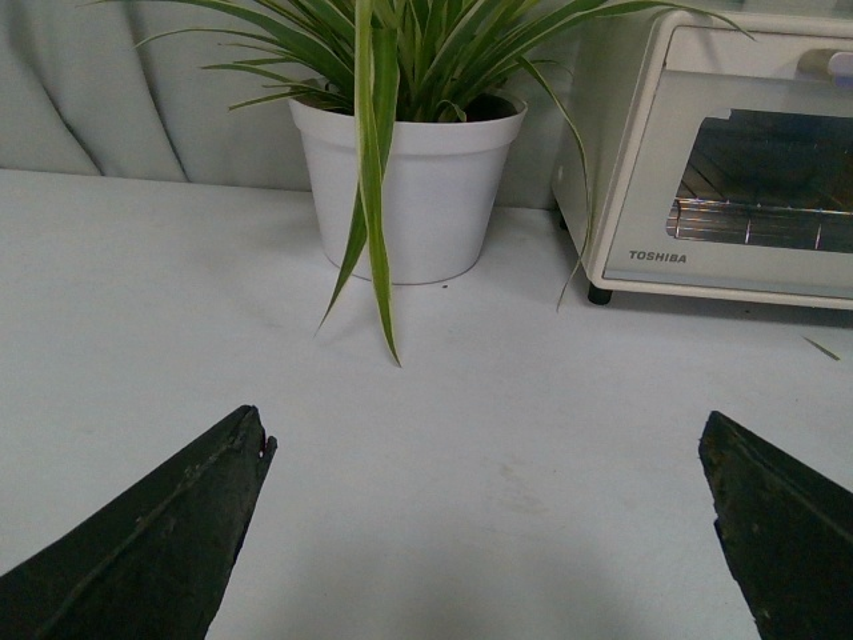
What planar nudge makes the fingers point straight at the handle? 0.203 meters to the right, 0.048 meters up
